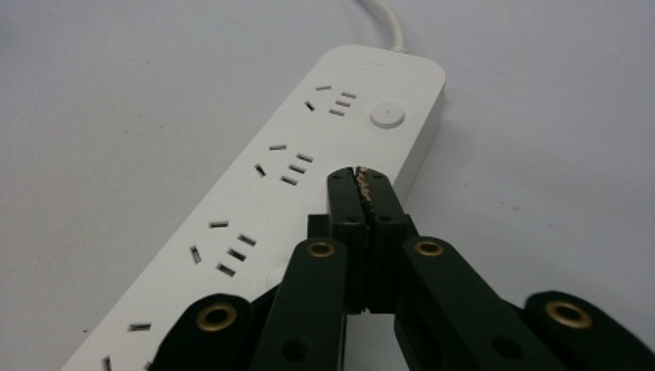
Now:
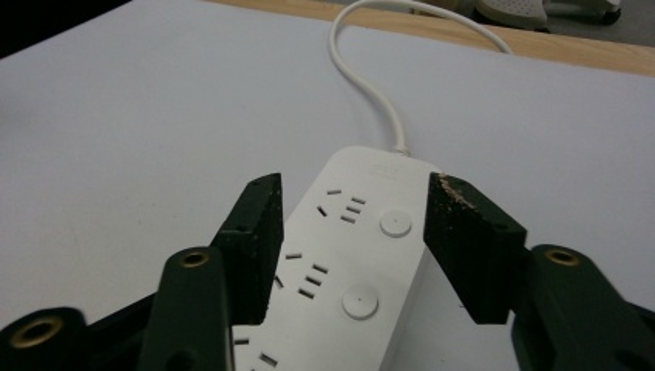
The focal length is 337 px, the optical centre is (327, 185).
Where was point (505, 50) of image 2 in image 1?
out of view
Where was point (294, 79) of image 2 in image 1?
out of view
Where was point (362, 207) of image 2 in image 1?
[352, 101]
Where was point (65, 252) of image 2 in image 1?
[52, 162]
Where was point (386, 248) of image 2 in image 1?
[376, 138]
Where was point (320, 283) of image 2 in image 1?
[304, 171]
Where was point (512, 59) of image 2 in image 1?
out of view
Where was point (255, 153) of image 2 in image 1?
[246, 66]
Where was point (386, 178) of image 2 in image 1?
[380, 73]
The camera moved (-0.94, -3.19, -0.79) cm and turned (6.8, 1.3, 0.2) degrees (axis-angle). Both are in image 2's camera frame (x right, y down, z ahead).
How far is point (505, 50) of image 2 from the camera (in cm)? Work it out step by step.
Same point in image 1: out of view, so can't triangulate
Depth ≈ 33.2 cm
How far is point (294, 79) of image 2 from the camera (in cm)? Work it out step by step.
Same point in image 1: out of view, so can't triangulate
Depth ≈ 32.1 cm
